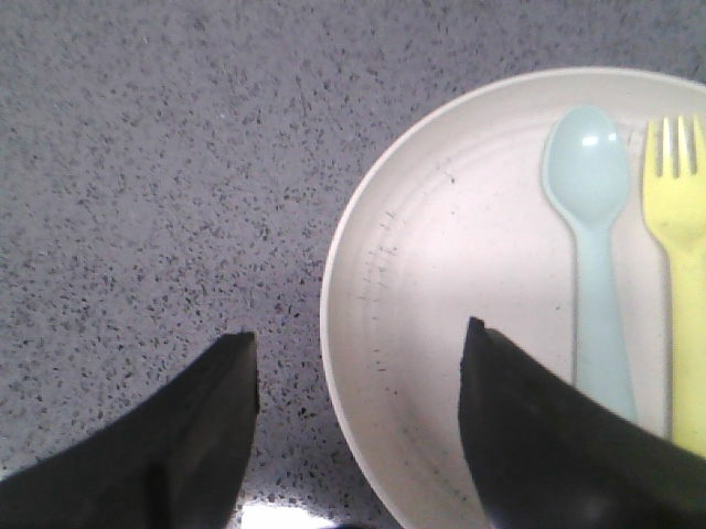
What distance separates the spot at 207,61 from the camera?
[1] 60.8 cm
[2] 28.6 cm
[2] 28.6 cm
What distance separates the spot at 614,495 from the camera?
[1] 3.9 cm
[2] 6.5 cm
[2] 6.5 cm
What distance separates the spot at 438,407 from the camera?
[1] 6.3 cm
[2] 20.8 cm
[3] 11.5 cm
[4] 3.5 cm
[2] 20.8 cm
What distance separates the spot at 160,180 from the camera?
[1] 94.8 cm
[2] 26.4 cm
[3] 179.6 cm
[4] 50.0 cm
[2] 26.4 cm
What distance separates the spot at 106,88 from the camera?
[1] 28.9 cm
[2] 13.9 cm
[1] 28.9 cm
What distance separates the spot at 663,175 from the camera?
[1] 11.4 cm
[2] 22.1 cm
[2] 22.1 cm
